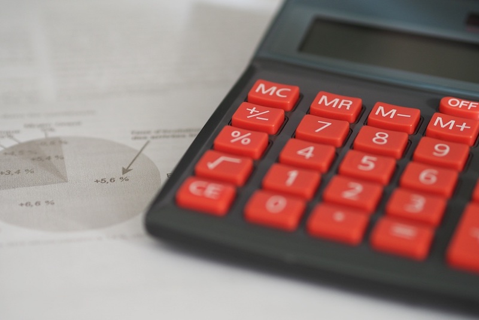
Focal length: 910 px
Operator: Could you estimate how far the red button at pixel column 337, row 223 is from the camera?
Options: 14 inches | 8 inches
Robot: 8 inches
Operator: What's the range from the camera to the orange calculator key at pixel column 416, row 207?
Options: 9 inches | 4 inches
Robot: 9 inches
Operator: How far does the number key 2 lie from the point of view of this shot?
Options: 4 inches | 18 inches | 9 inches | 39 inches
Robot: 9 inches
